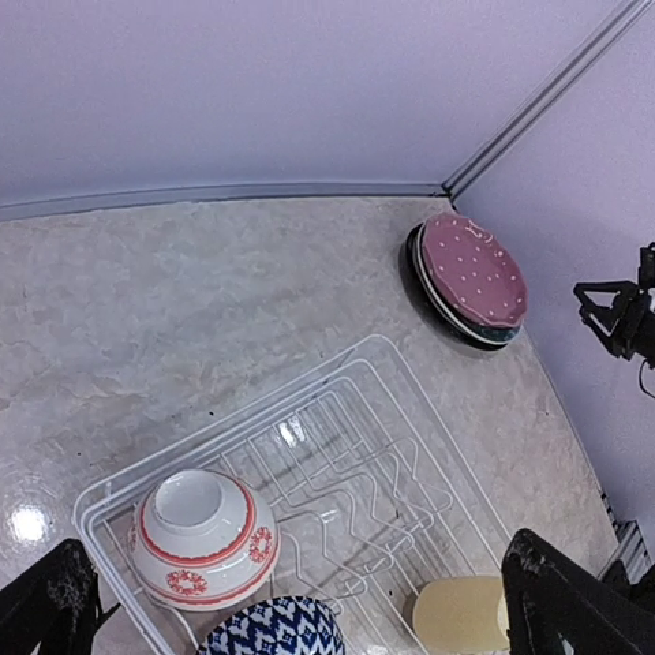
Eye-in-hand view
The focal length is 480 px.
### can u tell if the bowl near <205, 538> is left or right of gripper
left

### how far do the fingers have to go forward to get to the bowl near <205, 538>
Give it in millimeters. Just the number.
134

